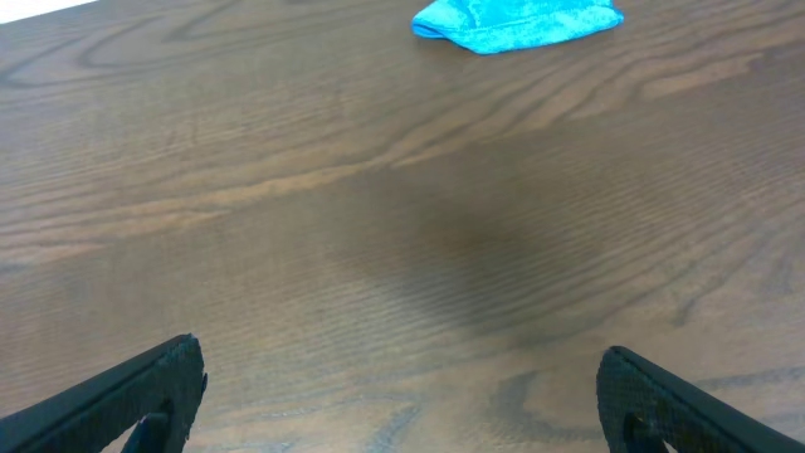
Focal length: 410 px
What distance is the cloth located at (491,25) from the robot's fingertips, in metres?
around 0.37 metres
